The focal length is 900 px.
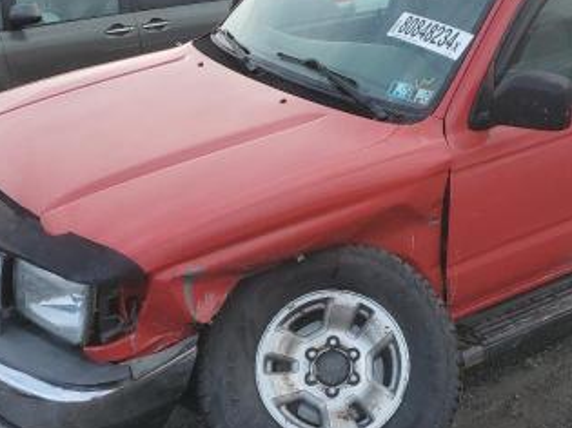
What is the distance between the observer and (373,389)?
3022 millimetres

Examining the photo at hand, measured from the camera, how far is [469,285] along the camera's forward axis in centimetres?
338

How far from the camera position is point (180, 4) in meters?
7.86

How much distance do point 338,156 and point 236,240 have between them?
18.5 inches

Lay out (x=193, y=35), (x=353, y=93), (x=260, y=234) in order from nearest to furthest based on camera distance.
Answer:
(x=260, y=234) < (x=353, y=93) < (x=193, y=35)

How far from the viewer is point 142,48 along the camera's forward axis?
25.3ft

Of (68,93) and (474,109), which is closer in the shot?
(474,109)

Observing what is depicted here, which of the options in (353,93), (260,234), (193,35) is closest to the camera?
(260,234)

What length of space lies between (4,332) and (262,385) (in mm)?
801

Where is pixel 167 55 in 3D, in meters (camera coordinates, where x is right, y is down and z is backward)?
(-0.52, -0.71, -4.14)

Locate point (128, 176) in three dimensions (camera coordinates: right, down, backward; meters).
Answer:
(-0.49, -0.12, -2.91)

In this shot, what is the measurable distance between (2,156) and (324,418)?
4.69 feet

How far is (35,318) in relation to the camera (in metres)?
2.85

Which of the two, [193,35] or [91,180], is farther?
[193,35]

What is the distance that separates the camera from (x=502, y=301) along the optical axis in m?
3.57

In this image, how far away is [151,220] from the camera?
271 cm

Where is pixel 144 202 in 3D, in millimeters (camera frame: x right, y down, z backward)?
(-419, -34, -2774)

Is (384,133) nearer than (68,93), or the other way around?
(384,133)

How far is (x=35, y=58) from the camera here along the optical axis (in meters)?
7.44

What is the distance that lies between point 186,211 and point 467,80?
3.72 feet

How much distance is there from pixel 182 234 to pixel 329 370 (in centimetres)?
71

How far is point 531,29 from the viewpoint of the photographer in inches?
131

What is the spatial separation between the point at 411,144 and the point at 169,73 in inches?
48.0
